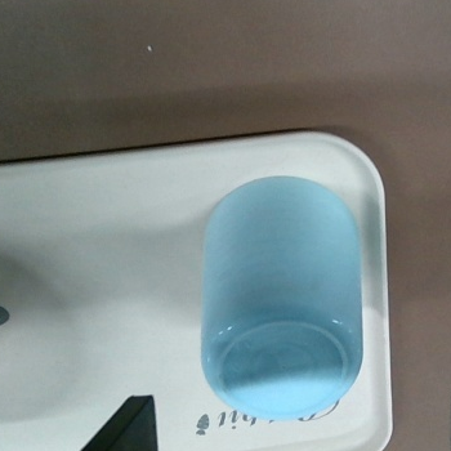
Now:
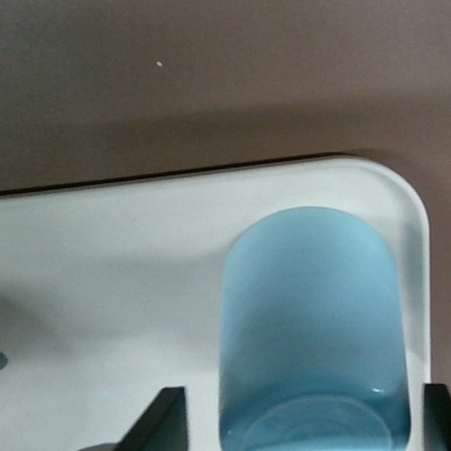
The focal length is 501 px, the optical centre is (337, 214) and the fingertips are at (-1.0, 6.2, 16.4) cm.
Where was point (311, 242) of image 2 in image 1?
[281, 204]
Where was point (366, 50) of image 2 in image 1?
[329, 40]
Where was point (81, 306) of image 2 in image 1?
[77, 265]
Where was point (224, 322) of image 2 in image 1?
[206, 272]
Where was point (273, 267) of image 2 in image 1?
[248, 223]
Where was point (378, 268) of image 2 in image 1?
[341, 229]
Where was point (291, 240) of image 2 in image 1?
[264, 202]
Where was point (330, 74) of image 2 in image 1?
[298, 60]
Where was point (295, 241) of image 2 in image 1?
[267, 203]
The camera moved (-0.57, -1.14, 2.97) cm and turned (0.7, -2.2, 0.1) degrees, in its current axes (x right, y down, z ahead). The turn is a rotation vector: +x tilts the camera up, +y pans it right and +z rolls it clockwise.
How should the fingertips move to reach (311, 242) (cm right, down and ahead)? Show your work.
Match in image 1: (281, 204)
Lens distortion: small
Corrected for the turn = (281, 204) rotated by (-0.7, 2.2, -0.1) degrees = (300, 210)
Disparity in y = 210 - 242 = -32 px
Pixels from centre = 210 - 214 = -4 px
Depth = (focal length × move down - pixels from centre × move ahead) / disparity = (501 × (-1.14) - (-4) × 2.97) / (-32) = (-571.14 - (-11.88)) / (-32) = -559.26 / (-32) = 17.5 cm
Right of the camera = (x - centre x) × depth / focal length = (311 - 337) × 17.5 / 501 = -0.9 cm
Down from the camera = (y - centre y) × depth / focal length = (242 - 214) × 17.5 / 501 = 1.0 cm
Offset = (right, down, depth) - fingertips = (-0.9, 1.0, 17.5) - (-1.0, 6.2, 16.4) = (0.1, -5.2, 1.1) cm
Is that point where the fingertips would close? no
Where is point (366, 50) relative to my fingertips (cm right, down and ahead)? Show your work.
Match in image 1: (329, 40)
Lens distortion: small
Corrected for the turn = (329, 40) rotated by (-0.7, 2.2, -0.1) degrees = (348, 47)
Disparity in x = 348 - 366 = -18 px
Pixels from centre = 348 - 337 = 11 px
Depth = (focal length × move right - pixels from centre × move ahead) / disparity = (501 × (-0.57) - 11 × 2.97) / (-18) = (-285.57 - 32.67) / (-18) = -318.24 / (-18) = 17.7 cm
Right of the camera = (x - centre x) × depth / focal length = (366 - 337) × 17.7 / 501 = 1.0 cm
Down from the camera = (y - centre y) × depth / focal length = (50 - 214) × 17.7 / 501 = -5.8 cm
Offset = (right, down, depth) - fingertips = (1.0, -5.8, 17.7) - (-1.0, 6.2, 16.4) = (2.0, -12.0, 1.3) cm
Is that point where the fingertips would close? no
